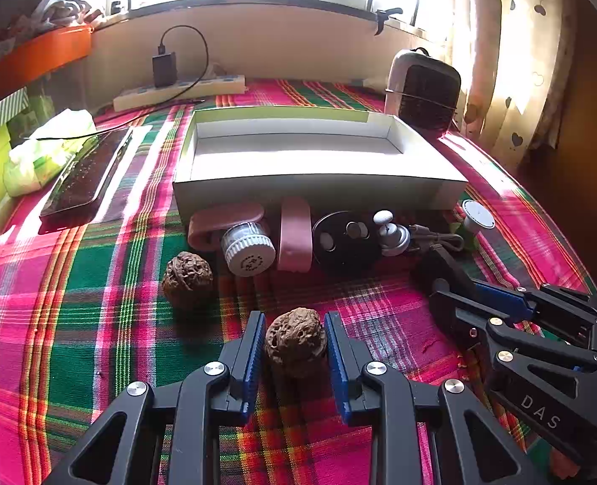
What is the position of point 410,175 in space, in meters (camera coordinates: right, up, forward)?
(0.084, 0.051, 0.178)

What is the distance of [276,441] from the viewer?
0.288 ft

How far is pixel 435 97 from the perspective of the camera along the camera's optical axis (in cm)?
30.3

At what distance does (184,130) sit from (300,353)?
0.968 feet

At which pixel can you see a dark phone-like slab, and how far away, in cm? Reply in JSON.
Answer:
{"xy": [83, 177], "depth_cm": 18.4}

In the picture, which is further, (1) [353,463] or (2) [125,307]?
(2) [125,307]

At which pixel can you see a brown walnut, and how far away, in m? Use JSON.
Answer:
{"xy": [295, 341], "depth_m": 0.095}

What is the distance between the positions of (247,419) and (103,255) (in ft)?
0.493

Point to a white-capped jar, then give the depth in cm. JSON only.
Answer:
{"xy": [248, 248], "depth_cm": 12.9}

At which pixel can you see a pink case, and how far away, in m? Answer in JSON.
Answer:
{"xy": [295, 236], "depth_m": 0.143}

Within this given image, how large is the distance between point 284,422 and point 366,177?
155 millimetres

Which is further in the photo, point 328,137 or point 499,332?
point 328,137

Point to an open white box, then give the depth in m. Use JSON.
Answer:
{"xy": [315, 177], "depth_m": 0.162}

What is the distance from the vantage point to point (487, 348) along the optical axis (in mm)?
86

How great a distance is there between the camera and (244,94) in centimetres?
40.6

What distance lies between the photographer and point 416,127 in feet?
1.119

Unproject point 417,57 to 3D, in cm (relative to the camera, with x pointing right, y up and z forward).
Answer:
(16.9, 26.5, 27.1)

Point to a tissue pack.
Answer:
(47,152)

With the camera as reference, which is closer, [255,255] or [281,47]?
[255,255]

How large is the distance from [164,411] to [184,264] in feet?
0.248

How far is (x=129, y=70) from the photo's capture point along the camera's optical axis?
0.389 metres

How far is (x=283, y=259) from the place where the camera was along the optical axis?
0.453ft

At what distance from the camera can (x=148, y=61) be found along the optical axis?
39.2cm
